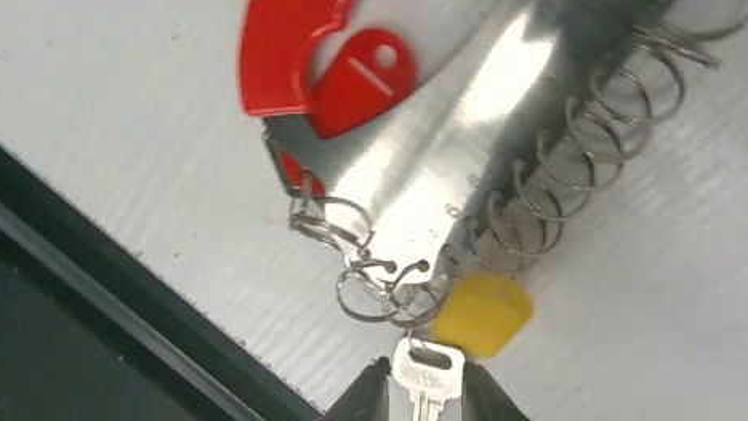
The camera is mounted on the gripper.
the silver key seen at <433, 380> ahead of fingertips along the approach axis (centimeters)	3
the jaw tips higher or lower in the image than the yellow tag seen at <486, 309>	lower
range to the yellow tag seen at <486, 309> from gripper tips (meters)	0.04
